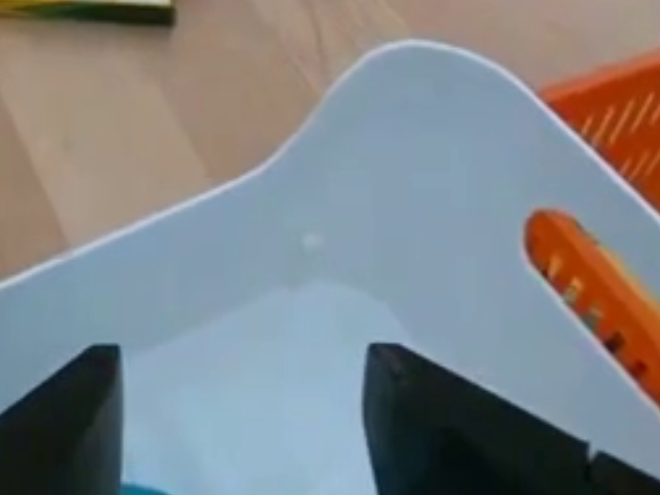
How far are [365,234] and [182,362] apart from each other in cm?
5.6

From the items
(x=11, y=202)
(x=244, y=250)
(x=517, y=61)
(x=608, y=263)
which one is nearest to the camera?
(x=608, y=263)

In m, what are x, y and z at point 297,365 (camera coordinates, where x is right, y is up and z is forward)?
(-0.009, -0.030, 0.218)

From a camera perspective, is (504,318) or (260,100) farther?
(260,100)

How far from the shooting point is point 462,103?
0.591 feet

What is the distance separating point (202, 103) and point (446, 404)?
0.190 metres

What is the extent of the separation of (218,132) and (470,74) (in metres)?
0.101

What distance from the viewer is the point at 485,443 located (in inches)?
3.14

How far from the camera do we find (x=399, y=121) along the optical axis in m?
0.185

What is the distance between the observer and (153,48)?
0.269m

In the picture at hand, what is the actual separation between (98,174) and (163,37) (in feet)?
0.198

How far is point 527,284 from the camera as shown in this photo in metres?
0.192

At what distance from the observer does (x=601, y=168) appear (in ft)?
0.557

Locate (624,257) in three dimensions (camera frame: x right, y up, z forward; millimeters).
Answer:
(54, -2, 172)

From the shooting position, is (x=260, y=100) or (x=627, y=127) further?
(x=260, y=100)

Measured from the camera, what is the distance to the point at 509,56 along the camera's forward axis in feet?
1.001

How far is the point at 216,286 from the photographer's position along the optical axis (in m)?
0.208
